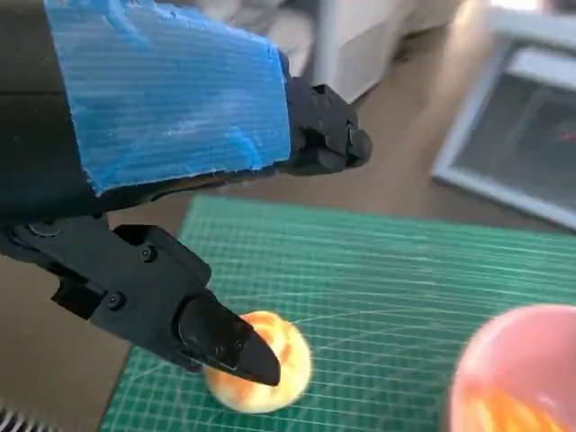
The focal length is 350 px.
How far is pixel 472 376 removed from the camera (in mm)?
192

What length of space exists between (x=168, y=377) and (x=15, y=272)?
962 millimetres

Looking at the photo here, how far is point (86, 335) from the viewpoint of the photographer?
847 mm

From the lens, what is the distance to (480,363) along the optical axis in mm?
196

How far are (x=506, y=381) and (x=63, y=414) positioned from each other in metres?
0.853

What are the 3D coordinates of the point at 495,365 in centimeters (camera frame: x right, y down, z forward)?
(12.5, 8.8, 20.9)

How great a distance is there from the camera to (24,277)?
937 millimetres

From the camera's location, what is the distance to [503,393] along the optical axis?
212 millimetres

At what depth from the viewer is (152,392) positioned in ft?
0.769

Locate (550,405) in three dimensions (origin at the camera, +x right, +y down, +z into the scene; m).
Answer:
(0.162, 0.115, 0.215)

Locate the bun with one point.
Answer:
[288, 355]

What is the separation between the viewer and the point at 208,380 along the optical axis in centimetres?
22.0

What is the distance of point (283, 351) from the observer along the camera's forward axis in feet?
0.741

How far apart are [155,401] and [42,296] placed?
0.872 m
